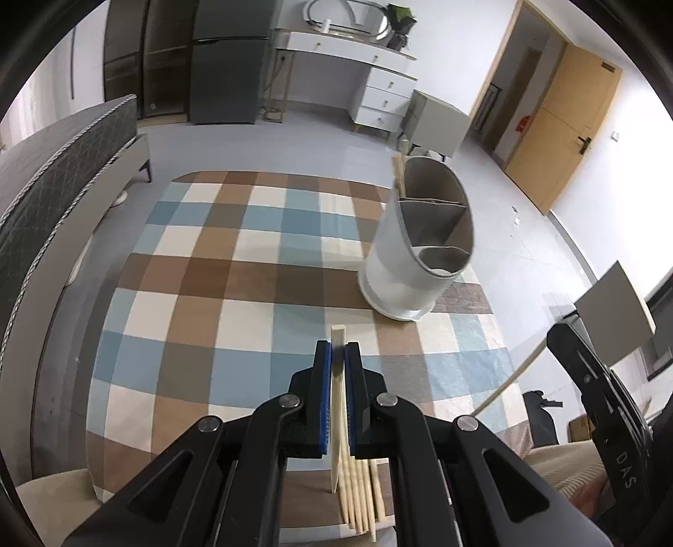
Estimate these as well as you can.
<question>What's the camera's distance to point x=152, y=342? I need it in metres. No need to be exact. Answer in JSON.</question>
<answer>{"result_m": 0.23}</answer>
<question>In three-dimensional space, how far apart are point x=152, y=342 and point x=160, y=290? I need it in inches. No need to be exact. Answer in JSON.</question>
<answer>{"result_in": 3}</answer>
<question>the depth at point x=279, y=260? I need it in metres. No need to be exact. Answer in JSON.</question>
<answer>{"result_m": 0.35}</answer>
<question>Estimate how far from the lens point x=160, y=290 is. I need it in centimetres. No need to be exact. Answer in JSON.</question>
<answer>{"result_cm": 27}</answer>
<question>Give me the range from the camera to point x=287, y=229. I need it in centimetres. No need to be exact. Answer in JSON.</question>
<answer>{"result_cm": 39}</answer>
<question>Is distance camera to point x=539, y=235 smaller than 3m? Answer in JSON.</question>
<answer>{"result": true}</answer>
